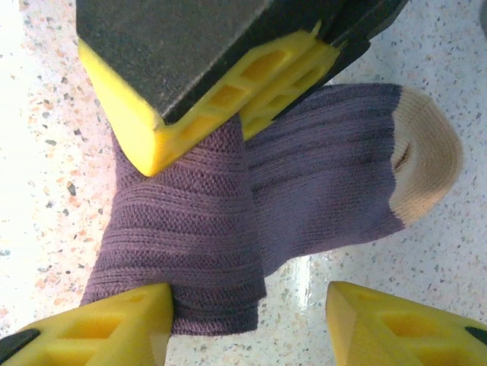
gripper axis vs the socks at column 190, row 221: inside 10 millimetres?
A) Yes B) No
B
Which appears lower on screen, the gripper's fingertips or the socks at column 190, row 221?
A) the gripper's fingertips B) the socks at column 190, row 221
A
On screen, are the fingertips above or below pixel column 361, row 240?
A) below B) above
A
